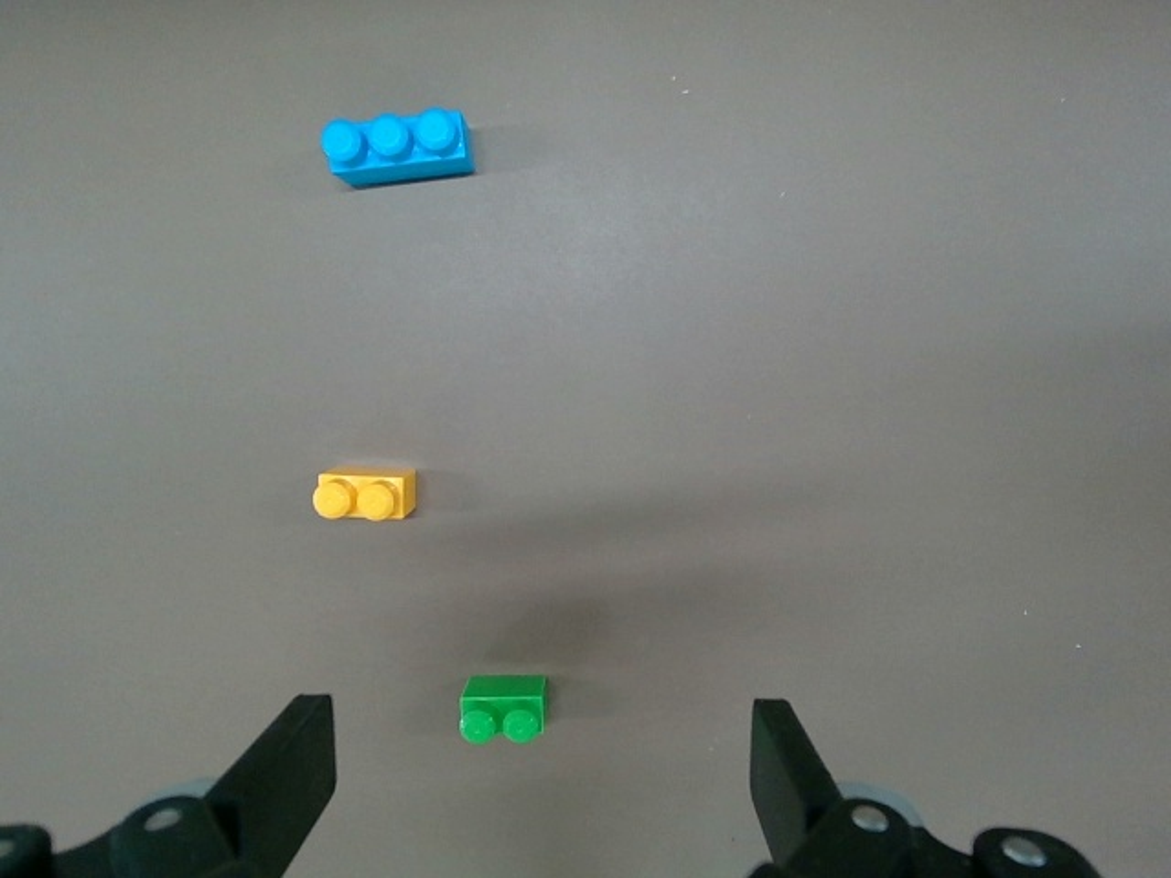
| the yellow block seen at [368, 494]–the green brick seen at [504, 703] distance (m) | 0.187 |
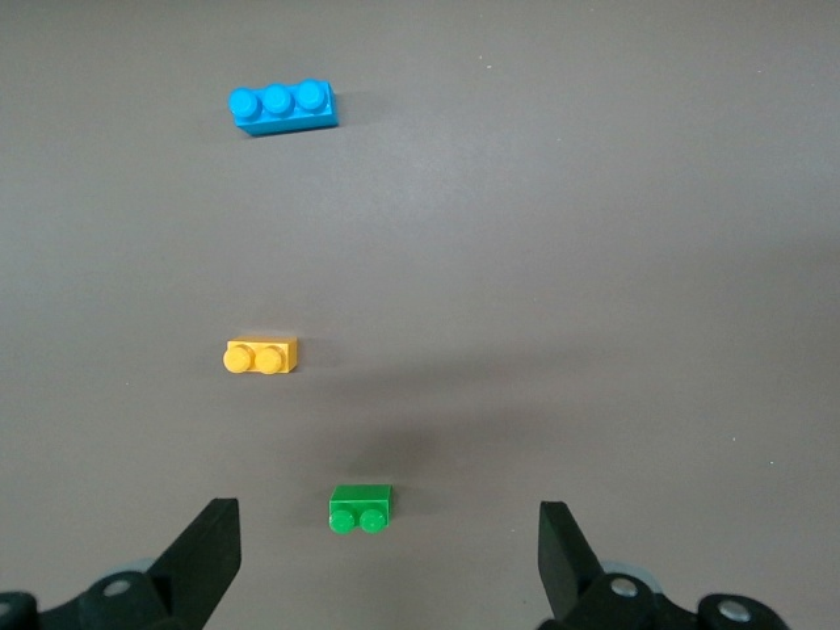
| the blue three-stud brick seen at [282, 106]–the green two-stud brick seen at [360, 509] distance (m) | 0.409 |
